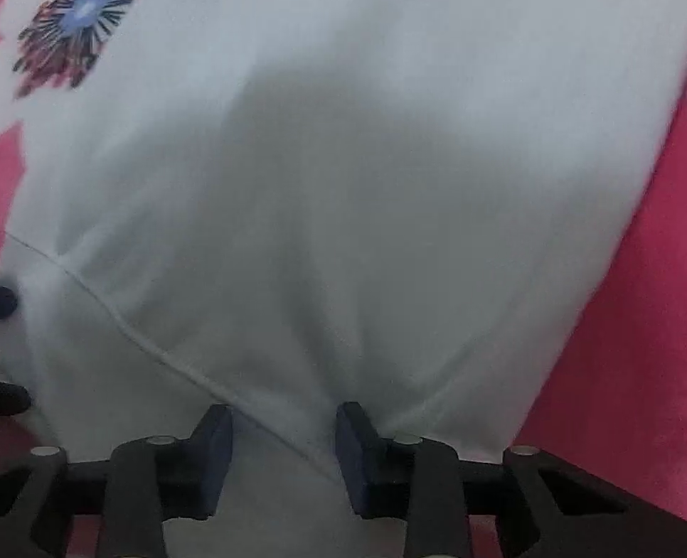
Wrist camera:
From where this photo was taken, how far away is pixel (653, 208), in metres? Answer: approximately 0.181 m
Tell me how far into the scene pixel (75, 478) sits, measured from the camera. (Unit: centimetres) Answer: approximately 8.0 cm
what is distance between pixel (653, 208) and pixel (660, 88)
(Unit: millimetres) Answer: approximately 51 mm
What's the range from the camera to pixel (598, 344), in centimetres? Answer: approximately 17.5 cm
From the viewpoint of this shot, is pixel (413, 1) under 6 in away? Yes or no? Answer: no
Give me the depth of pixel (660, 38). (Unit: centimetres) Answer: approximately 18.4 cm
